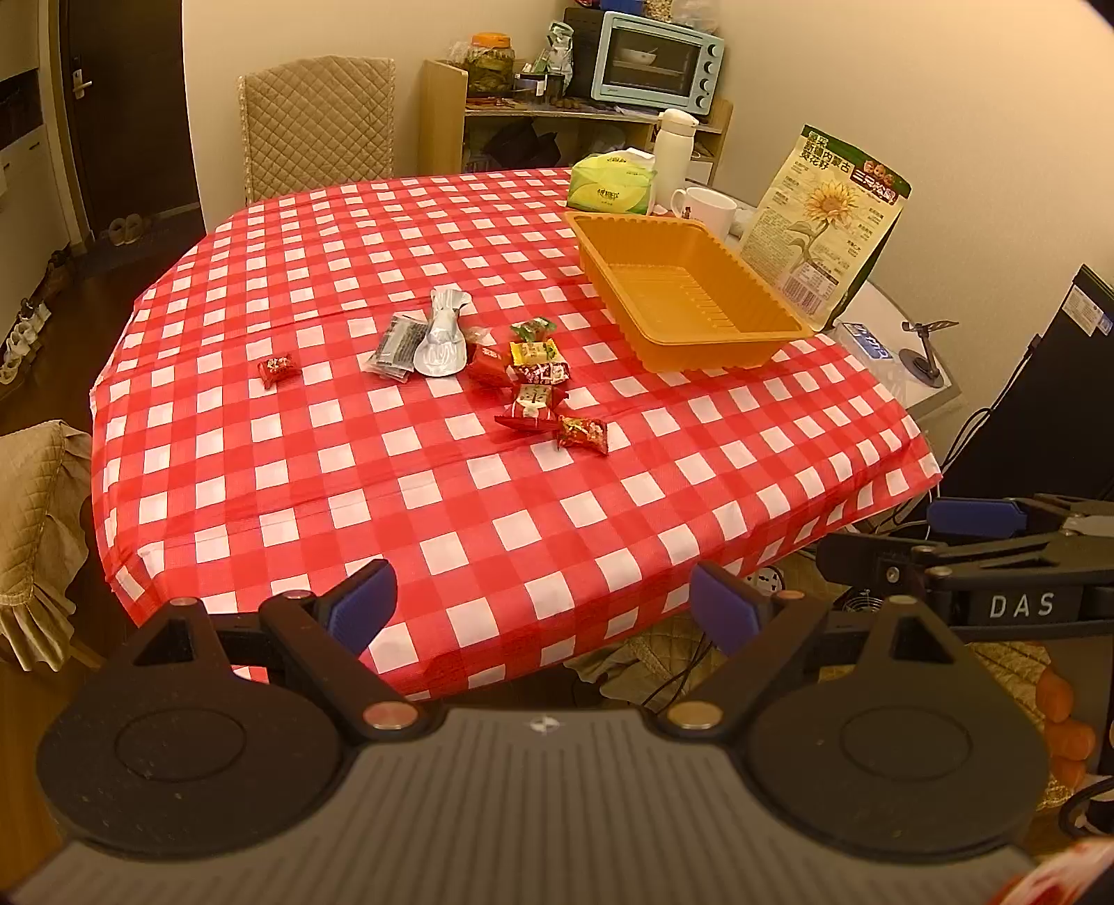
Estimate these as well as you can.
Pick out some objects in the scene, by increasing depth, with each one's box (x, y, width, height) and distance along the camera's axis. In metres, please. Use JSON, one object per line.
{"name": "red candy", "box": [494, 384, 71, 48], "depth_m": 0.417}
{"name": "red candy", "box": [557, 416, 52, 40], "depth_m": 0.426}
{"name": "red candy", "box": [258, 353, 43, 37], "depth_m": 0.433}
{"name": "red candy", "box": [466, 346, 46, 42], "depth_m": 0.453}
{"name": "grey plastic packet", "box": [361, 315, 68, 67], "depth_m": 0.454}
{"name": "silver wrapped spoon", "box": [414, 287, 57, 90], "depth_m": 0.465}
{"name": "red candy", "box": [512, 361, 58, 25], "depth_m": 0.476}
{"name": "sunflower seed bag", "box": [740, 126, 170, 205], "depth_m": 0.594}
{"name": "orange plastic tray", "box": [566, 212, 249, 160], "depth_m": 0.629}
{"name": "white mug", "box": [671, 187, 66, 53], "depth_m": 0.695}
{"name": "green tissue pack", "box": [567, 151, 87, 63], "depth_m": 0.749}
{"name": "white bottle", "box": [654, 109, 45, 97], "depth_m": 0.779}
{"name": "beige quilted chair", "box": [238, 56, 157, 147], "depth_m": 1.123}

